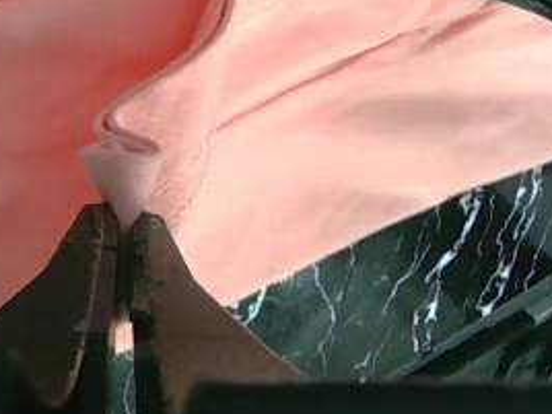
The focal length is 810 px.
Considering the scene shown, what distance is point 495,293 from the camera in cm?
52.0

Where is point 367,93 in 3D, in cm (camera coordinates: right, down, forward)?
(3.2, -4.2, 30.0)

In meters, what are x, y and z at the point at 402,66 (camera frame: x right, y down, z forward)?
(0.045, -0.052, 0.301)

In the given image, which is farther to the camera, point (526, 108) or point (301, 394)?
point (526, 108)

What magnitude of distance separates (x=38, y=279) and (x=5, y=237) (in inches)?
3.22

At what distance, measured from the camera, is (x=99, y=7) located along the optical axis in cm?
18.2

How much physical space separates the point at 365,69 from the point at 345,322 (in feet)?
0.54

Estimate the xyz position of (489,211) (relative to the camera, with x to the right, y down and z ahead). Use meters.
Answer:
(0.109, 0.001, 0.447)

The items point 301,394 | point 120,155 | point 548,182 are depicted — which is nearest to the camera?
point 301,394

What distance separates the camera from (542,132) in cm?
39.1

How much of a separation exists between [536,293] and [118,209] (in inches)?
18.72

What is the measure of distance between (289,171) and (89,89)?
121 millimetres

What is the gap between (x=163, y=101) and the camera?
0.503ft

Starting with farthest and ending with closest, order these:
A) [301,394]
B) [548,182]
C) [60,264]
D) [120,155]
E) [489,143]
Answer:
[548,182], [489,143], [120,155], [60,264], [301,394]

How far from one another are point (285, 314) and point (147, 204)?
0.23 metres

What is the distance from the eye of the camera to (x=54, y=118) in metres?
0.18

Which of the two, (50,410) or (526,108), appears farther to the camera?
(526,108)

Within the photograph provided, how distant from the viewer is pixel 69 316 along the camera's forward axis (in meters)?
0.09

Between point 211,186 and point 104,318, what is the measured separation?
18.1 centimetres

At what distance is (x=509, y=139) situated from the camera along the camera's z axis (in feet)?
1.23

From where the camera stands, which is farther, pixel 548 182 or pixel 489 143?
pixel 548 182

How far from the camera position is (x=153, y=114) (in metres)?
0.15

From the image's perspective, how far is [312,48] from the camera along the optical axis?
22.4 cm
